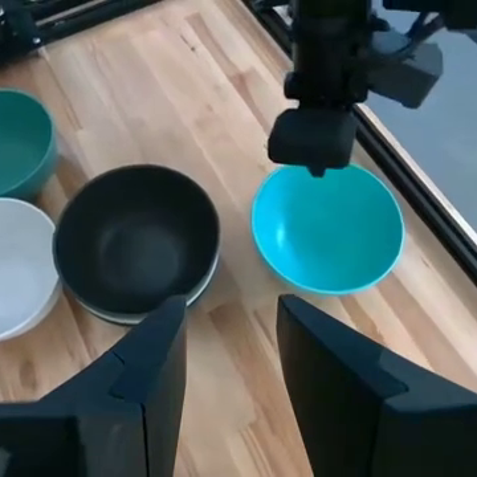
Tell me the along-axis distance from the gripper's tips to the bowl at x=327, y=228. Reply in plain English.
36.8 cm from the fingertips.
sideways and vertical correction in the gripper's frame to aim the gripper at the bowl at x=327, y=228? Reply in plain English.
You'd move 13.9 cm to the right and 10.4 cm down.
